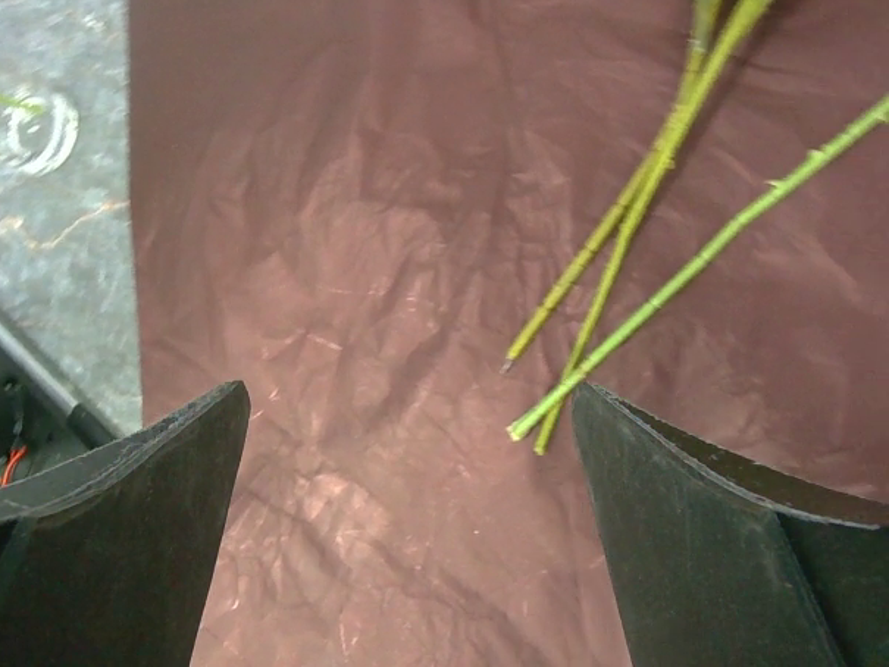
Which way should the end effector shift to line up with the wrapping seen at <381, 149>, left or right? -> left
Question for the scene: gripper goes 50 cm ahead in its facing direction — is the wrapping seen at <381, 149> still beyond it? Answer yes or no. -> no
